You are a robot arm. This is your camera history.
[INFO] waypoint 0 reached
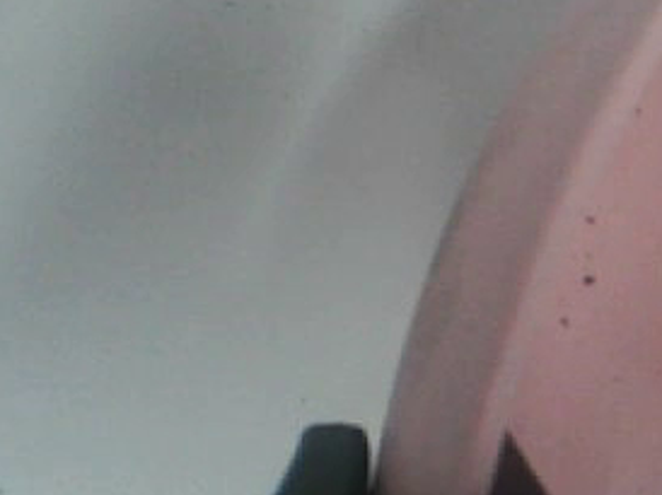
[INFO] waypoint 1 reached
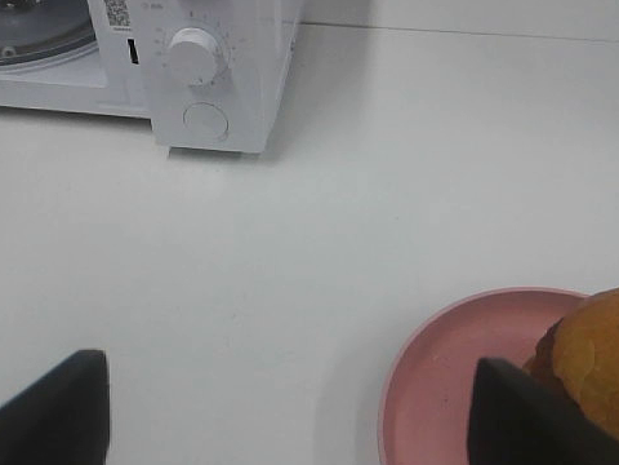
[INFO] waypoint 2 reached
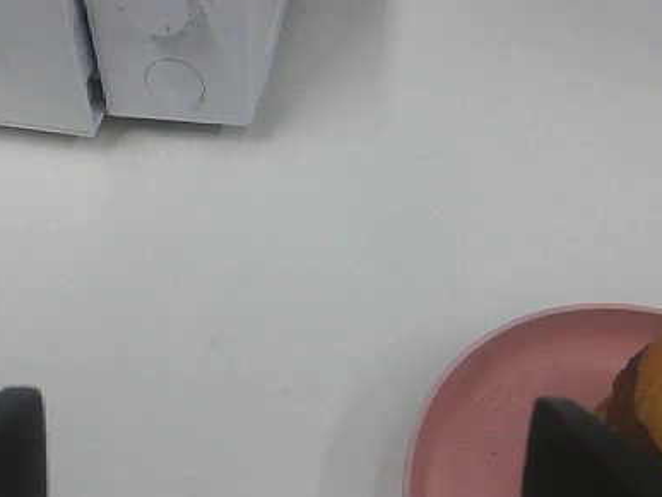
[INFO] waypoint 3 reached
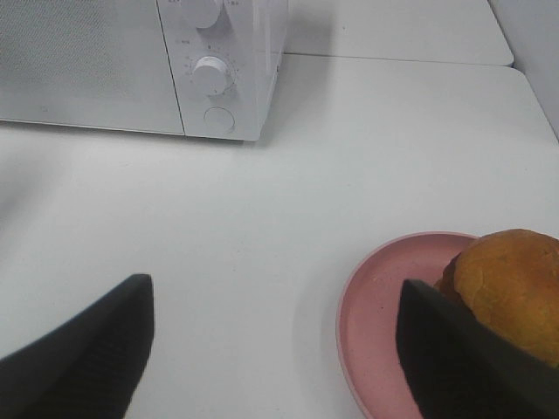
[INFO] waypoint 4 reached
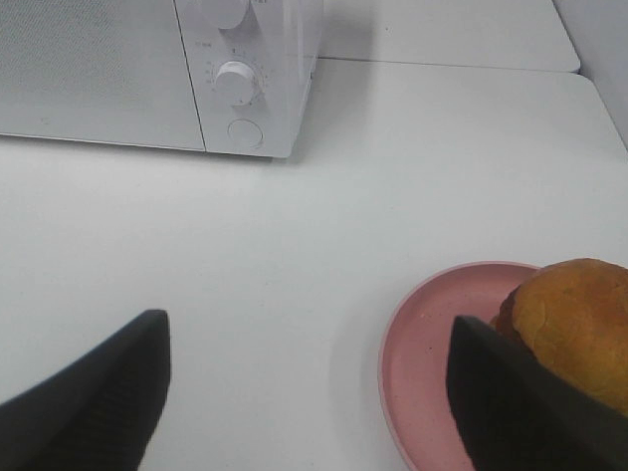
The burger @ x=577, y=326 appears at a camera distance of 0.26 m.
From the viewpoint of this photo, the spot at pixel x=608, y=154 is 0.53 m away.
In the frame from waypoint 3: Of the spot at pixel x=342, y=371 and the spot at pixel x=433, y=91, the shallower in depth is the spot at pixel x=342, y=371.
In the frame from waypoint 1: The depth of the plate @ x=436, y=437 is 0.36 m.
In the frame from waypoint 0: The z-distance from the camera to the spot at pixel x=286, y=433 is 0.22 m.
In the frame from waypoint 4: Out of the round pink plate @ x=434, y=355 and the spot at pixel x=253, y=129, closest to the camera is the round pink plate @ x=434, y=355.
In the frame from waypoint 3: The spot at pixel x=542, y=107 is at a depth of 0.58 m.
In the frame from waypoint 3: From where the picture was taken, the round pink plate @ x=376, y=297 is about 0.38 m away.
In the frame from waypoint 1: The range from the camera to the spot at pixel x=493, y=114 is 0.57 m.
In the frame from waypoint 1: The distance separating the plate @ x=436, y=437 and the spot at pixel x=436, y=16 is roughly 0.48 m.
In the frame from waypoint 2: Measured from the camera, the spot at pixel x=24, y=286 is 0.45 m away.
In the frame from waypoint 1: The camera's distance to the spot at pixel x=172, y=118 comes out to 0.51 m.
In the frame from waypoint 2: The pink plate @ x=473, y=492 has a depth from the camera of 0.36 m.
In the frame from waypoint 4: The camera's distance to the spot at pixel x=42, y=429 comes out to 0.07 m.
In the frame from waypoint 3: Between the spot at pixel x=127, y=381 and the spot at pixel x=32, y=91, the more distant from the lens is the spot at pixel x=32, y=91.
